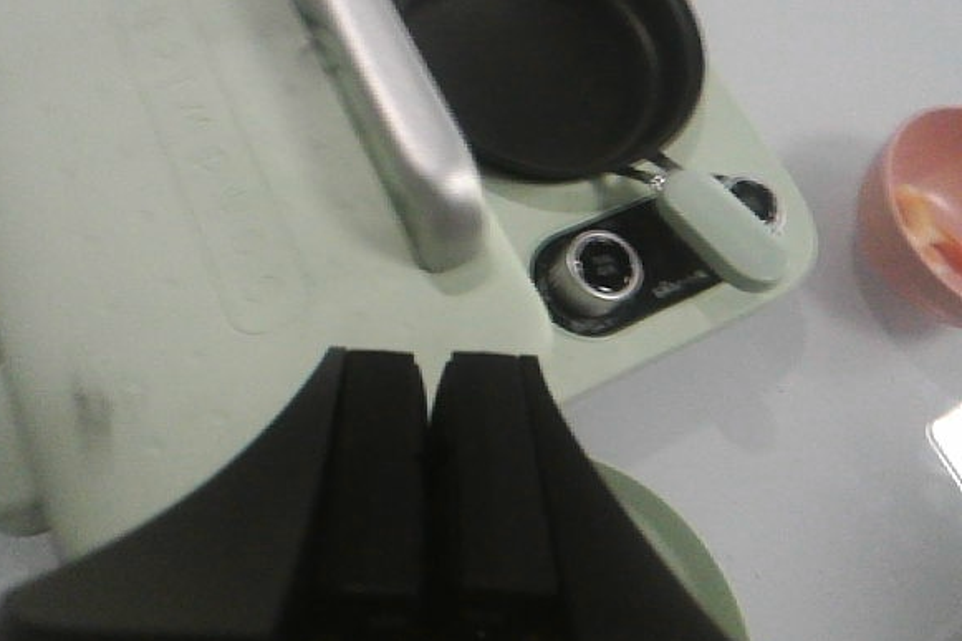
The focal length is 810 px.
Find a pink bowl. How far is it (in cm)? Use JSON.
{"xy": [913, 187], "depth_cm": 48.0}
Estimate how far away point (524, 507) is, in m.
0.081
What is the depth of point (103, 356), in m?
0.257
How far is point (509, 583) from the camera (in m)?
0.071
